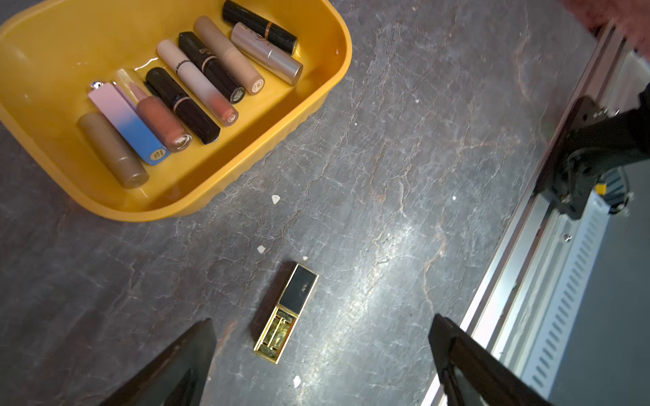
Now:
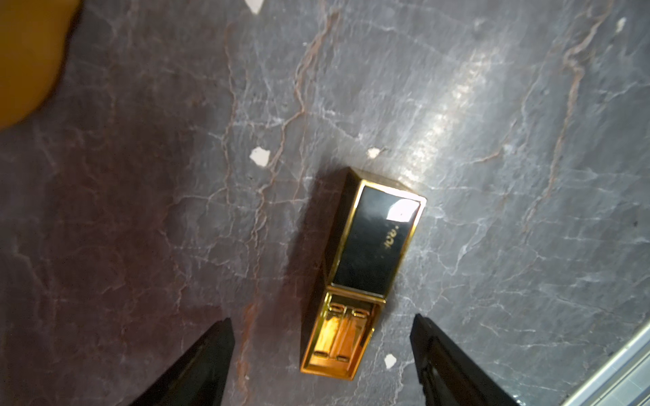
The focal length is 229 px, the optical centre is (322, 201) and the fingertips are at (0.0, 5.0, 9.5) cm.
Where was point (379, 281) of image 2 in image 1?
[297, 306]
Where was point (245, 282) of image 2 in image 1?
[233, 307]
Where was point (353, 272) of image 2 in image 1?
[287, 299]
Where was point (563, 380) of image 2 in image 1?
out of view
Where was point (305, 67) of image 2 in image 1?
[286, 223]
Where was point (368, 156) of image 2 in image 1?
[302, 259]
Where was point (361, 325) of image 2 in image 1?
[286, 329]
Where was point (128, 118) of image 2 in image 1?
[216, 223]
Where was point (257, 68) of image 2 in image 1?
[270, 219]
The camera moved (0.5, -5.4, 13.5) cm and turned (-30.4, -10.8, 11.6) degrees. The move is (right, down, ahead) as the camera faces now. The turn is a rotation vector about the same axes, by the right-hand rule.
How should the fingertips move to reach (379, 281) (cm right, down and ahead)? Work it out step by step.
In image 1: (297, 306)
Lens distortion: small, but non-square pixels can throw off triangulation
Depth by eye ≈ 8.0 cm
Right of the camera ≈ 2.0 cm
Down from the camera ≈ 2.6 cm
Offset = (right, down, depth) - fingertips = (2.0, 2.6, 8.0) - (0.0, 5.0, 9.5) = (2.0, -2.4, -1.5) cm
Would the fingertips close on that exact spot? no
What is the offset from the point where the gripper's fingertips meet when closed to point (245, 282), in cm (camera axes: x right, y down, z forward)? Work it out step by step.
In image 1: (233, 307)
Lens distortion: small
Without the rotation = (233, 307) rotated by (30.4, 10.8, -11.6) degrees = (295, 187)
Disparity in y = 187 - 282 = -95 px
Pixels from centre = 187 - 201 = -14 px
Depth = (focal length × move down - pixels from centre × move ahead) / disparity = (229 × (-5.4) - (-14) × 13.5) / (-95) = (-1236.6 - (-189)) / (-95) = -1047.6 / (-95) = 11.0 cm
Right of the camera ≈ -3.8 cm
Down from the camera ≈ 3.7 cm
Offset = (right, down, depth) - fingertips = (-3.8, 3.7, 11.0) - (0.0, 5.0, 9.5) = (-3.8, -1.3, 1.5) cm
Would the fingertips close on that exact spot? no
